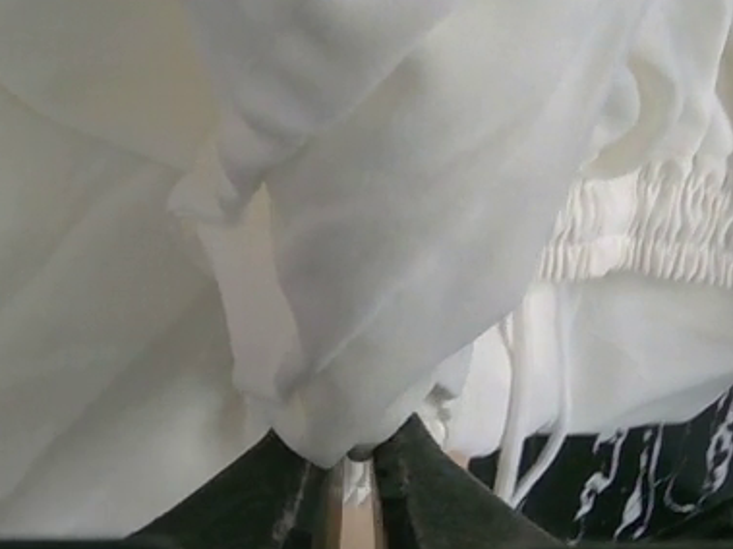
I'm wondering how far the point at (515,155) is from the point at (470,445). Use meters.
0.155 m.
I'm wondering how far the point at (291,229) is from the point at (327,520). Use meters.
0.041 m.
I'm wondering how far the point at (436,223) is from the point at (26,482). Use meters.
0.130 m.
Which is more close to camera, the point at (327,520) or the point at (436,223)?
The point at (327,520).
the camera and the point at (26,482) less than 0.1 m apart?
No.
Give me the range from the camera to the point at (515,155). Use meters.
0.113 m.
